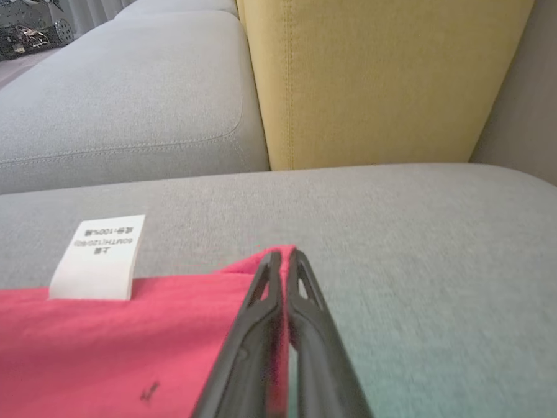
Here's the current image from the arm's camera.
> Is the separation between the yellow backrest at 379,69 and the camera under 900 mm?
yes
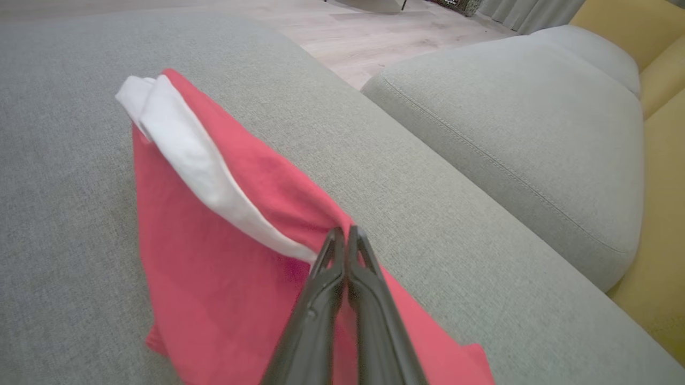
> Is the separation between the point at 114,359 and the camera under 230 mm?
yes
